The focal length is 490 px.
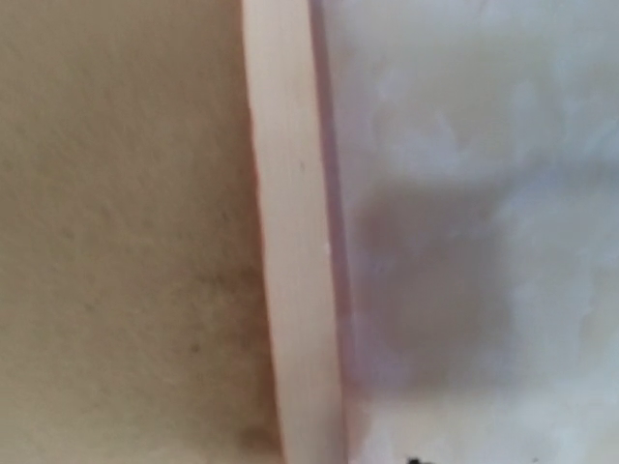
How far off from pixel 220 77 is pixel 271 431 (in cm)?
8.8

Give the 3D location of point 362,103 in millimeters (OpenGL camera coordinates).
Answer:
(15, 34, -127)

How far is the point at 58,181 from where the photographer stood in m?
0.114

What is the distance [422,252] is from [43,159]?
0.329 feet

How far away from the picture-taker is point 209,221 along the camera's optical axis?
11.6cm

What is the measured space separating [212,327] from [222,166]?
0.126 ft

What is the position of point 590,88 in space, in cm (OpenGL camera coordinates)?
(8.3, 4.2, -12.9)

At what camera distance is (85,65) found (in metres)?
0.114

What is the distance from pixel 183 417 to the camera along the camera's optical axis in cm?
11.7

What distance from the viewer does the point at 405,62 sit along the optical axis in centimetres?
12.7

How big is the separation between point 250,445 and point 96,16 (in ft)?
0.387

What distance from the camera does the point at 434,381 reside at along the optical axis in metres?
0.130

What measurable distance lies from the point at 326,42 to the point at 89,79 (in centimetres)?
6.2

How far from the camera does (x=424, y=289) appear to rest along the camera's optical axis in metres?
0.129

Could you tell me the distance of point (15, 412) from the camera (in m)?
0.118

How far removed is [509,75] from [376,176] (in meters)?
0.048

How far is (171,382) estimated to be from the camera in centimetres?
11.6

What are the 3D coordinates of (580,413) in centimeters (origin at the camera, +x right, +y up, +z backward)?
(8.3, -5.4, -13.1)
